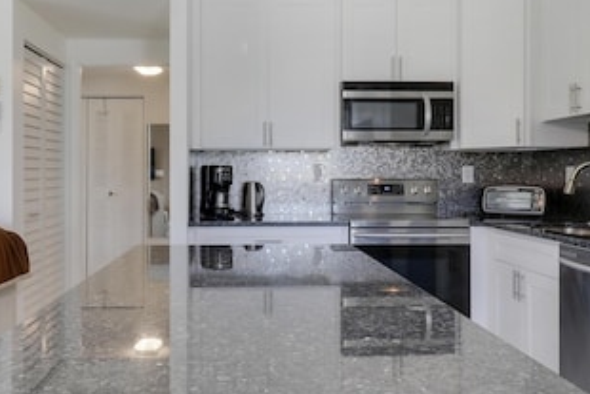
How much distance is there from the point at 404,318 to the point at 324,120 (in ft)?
9.46

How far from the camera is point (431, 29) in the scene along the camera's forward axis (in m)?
3.88

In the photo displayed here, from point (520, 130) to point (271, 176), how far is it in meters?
1.59

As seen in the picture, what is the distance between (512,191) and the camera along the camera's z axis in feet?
12.6

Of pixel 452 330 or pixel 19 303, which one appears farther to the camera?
pixel 19 303

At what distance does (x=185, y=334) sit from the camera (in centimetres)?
89

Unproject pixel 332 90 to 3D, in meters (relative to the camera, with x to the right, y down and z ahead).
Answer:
(0.23, -0.69, 3.82)

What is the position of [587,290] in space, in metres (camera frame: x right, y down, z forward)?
(1.24, 0.40, 2.66)

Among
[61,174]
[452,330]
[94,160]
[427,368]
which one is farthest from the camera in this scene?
[94,160]

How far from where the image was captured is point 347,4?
3.82 m

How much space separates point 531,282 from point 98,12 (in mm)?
2980

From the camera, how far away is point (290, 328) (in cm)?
95

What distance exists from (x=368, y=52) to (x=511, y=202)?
1311 mm

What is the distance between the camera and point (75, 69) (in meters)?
4.30

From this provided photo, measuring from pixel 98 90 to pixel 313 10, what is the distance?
2914 mm

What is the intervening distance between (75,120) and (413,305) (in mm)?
3743

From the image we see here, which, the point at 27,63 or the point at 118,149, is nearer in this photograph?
the point at 27,63

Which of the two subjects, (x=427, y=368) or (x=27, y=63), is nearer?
(x=427, y=368)

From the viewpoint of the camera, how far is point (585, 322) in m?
2.67

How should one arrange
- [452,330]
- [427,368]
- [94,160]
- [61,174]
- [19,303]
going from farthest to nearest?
1. [94,160]
2. [61,174]
3. [19,303]
4. [452,330]
5. [427,368]

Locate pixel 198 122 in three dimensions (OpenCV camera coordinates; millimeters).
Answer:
(-624, -476, 3687)

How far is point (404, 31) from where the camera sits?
386 centimetres

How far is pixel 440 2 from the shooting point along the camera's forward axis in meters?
3.89
